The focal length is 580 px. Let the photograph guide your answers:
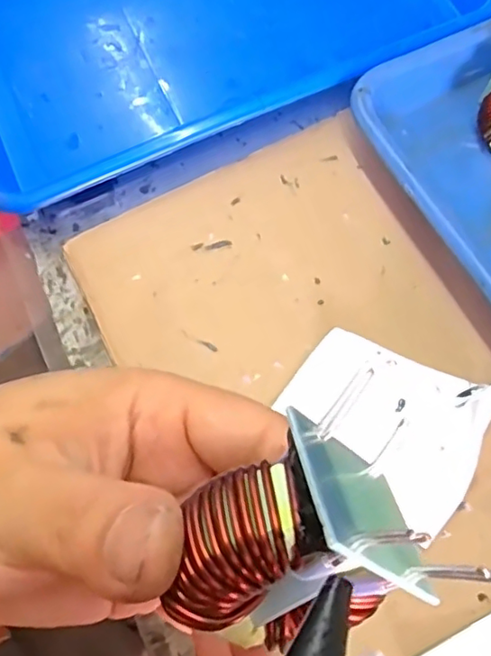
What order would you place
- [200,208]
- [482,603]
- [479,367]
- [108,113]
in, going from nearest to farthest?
[482,603] < [479,367] < [200,208] < [108,113]

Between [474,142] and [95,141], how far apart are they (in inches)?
8.81

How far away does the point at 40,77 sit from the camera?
375mm

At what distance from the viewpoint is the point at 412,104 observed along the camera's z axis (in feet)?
1.10

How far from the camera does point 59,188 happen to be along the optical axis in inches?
12.39

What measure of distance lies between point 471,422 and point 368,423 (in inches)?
1.90

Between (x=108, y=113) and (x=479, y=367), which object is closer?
(x=479, y=367)

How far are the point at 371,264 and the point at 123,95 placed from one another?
0.19 m

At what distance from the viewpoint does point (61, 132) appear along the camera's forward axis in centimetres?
35.9

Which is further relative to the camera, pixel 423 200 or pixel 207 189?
pixel 207 189

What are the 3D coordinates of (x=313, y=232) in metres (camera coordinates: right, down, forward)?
(0.037, -0.052, 0.320)

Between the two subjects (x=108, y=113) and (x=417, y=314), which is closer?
(x=417, y=314)

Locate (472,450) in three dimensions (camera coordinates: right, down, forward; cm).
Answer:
(10.7, 5.7, 26.9)

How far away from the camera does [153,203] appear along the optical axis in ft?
1.09

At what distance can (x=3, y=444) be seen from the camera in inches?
5.30

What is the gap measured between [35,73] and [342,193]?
0.21 metres

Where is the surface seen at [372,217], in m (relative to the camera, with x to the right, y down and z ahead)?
(0.071, -0.061, 0.321)

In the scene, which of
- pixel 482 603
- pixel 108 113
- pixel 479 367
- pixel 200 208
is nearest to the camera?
pixel 482 603

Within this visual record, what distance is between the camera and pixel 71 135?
1.174 ft

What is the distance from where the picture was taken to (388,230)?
1.044ft

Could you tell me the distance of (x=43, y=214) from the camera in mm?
345

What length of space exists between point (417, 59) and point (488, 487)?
0.24m

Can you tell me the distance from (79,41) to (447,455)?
33.9 centimetres
